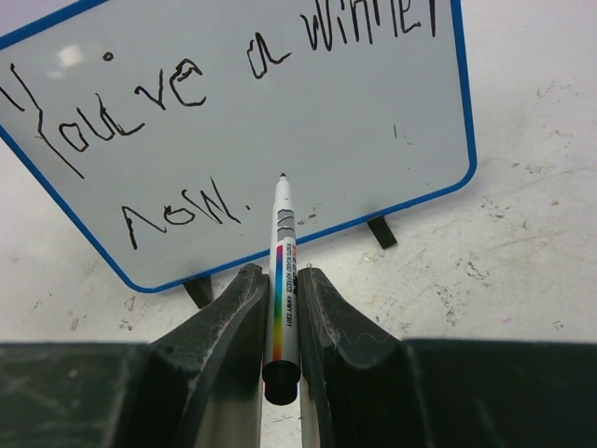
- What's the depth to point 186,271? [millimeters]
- About 335 millimeters.
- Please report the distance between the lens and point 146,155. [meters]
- It's roughly 0.272 meters from the lens.
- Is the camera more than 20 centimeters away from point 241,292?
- No.
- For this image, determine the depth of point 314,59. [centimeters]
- 24.2 centimeters from the camera.
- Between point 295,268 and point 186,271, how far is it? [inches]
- Roughly 8.3 inches.
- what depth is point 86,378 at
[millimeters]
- The camera is 30 millimeters from point 86,378.
